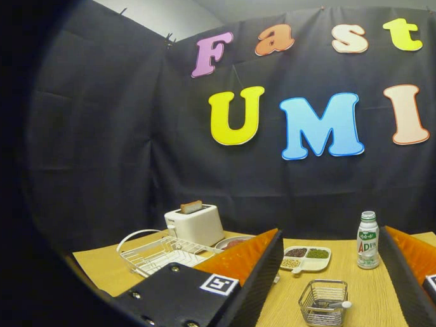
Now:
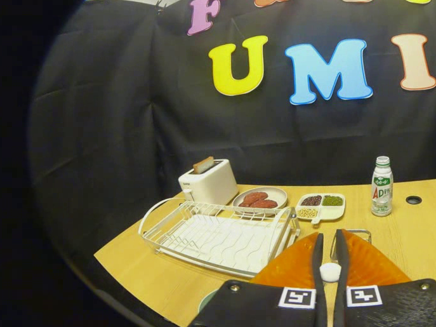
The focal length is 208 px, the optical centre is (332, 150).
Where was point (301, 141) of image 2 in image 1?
[291, 195]
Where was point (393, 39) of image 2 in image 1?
[385, 92]
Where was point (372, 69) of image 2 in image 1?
[364, 124]
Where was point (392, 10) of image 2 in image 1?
[385, 60]
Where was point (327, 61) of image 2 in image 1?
[319, 116]
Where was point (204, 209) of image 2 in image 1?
[185, 246]
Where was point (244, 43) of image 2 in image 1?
[242, 93]
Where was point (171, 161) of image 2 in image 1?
[163, 199]
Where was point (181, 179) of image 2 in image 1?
[166, 215]
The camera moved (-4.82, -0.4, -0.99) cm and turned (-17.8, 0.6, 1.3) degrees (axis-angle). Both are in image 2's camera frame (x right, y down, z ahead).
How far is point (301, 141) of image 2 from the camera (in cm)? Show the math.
Same point in image 1: (291, 195)
Lens distortion: too large to triangulate
Estimated depth ≈ 88.6 cm
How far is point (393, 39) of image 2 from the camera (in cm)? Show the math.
Same point in image 1: (385, 92)
Lens distortion: too large to triangulate
Estimated depth ≈ 74.5 cm
